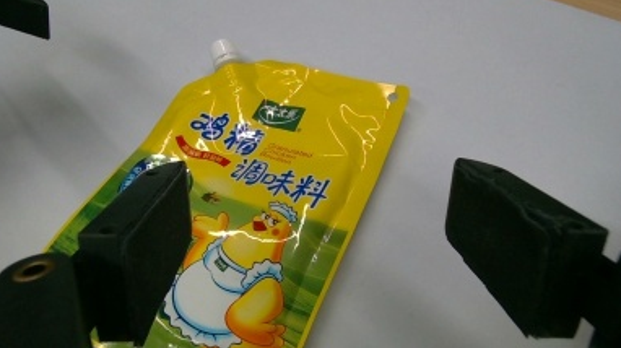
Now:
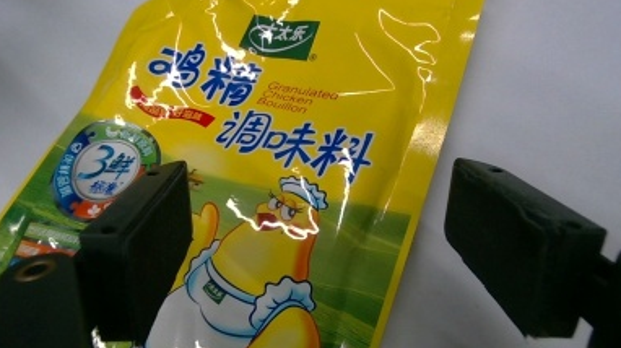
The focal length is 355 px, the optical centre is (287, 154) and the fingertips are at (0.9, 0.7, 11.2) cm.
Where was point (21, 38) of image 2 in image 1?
[98, 93]
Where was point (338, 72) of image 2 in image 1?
[313, 141]
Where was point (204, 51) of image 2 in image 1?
[228, 118]
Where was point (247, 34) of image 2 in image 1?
[258, 111]
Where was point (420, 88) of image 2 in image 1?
[362, 156]
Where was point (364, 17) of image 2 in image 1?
[334, 108]
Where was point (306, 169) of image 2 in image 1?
[286, 197]
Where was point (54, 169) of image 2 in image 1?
[120, 183]
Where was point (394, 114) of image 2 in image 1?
[344, 170]
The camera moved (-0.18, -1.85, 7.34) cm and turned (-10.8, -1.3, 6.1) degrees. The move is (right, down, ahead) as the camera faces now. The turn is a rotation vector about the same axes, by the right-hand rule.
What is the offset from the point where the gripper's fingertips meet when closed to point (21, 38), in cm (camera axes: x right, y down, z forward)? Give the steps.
In image 1: (98, 93)
Lens distortion: small
With the camera's turn undone = (98, 93) rotated by (10.8, 1.3, -6.1) degrees = (91, 44)
Shift in x = 91 - 21 = 70 px
Pixels from centre = 91 - 287 = -196 px
Depth = (focal length * move right - pixels from centre * move ahead) / shift = (355 * (-0.18) - (-196) * 7.34) / 70 = (-63.9 - (-1438.64)) / 70 = 1374.74 / 70 = 19.6 cm
Right of the camera: about -14.8 cm
Down from the camera: about -6.5 cm
From the fingertips = (right, down, depth) - fingertips = (-14.8, -6.5, 19.6) - (0.9, 0.7, 11.2) = (-15.7, -7.2, 8.4) cm
Is that point where the fingertips would close? no
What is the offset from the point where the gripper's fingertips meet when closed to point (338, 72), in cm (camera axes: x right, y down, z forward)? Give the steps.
In image 1: (313, 141)
Lens distortion: small
With the camera's turn undone = (313, 141) rotated by (10.8, 1.3, -6.1) degrees = (317, 70)
Shift in x = 317 - 338 = -21 px
Pixels from centre = 317 - 287 = 30 px
Depth = (focal length * move right - pixels from centre * move ahead) / shift = (355 * (-0.18) - 30 * 7.34) / (-21) = (-63.9 - 220.2) / (-21) = -284.1 / (-21) = 13.5 cm
Right of the camera = (x - centre x) * depth / focal length = (338 - 287) * 13.5 / 355 = 1.9 cm
Down from the camera = (y - centre y) * depth / focal length = (72 - 154) * 13.5 / 355 = -3.1 cm
From the fingertips = (right, down, depth) - fingertips = (1.9, -3.1, 13.5) - (0.9, 0.7, 11.2) = (1.0, -3.8, 2.3) cm
Is that point where the fingertips would close? no
